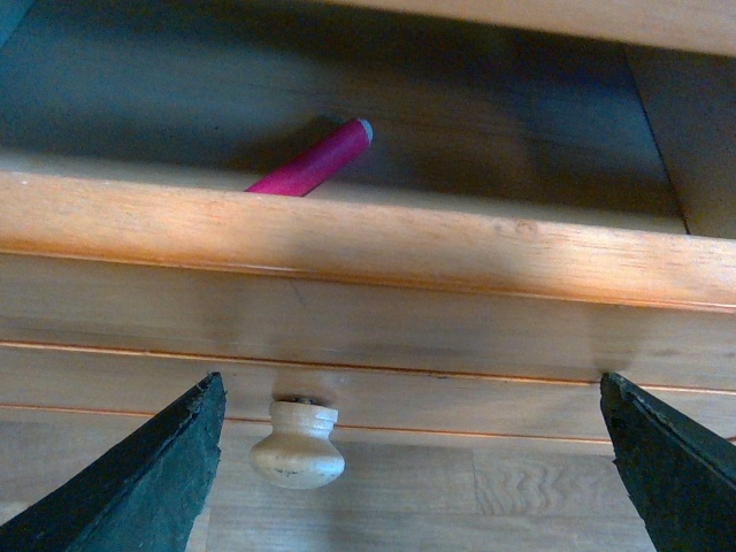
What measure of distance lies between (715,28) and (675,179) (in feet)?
0.531

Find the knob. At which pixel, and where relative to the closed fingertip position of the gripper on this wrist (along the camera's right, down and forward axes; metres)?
[298, 444], offset (-0.025, 0.016, 0.008)

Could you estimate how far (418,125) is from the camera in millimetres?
217

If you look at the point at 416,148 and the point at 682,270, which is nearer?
the point at 682,270

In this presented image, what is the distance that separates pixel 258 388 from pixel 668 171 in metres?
0.220

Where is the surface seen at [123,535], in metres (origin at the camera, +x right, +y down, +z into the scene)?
(-0.036, 0.037, 0.066)

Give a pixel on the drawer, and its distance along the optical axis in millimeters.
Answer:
(368, 246), 66 millimeters

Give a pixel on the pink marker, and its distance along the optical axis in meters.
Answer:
[313,160], 0.187 meters

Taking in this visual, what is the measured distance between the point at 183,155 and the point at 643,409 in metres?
0.187

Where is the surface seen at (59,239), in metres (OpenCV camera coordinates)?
(-0.044, -0.006, 0.065)

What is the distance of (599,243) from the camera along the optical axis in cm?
6.8

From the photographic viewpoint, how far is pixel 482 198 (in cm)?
20.3

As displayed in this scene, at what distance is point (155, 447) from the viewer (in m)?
0.074

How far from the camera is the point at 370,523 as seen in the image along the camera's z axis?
40.6 centimetres

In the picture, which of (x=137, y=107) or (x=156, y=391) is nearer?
(x=156, y=391)

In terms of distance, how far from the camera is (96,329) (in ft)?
0.284

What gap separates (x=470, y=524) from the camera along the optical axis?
414 millimetres

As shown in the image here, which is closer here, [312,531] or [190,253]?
[190,253]

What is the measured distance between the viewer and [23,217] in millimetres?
64

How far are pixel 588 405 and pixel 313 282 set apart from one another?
0.081 meters
